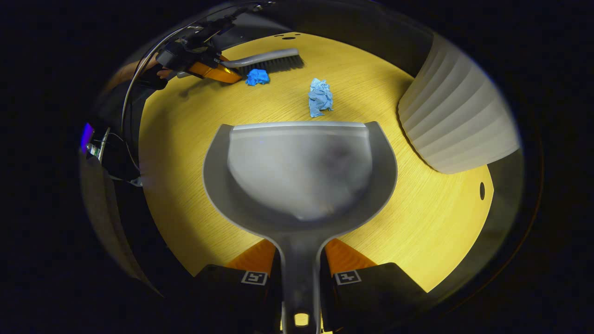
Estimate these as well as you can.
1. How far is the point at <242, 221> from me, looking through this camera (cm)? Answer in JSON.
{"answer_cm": 12.7}
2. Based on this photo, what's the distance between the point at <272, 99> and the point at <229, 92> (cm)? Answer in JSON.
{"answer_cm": 9.9}
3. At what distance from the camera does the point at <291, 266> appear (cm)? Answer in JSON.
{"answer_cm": 9.2}
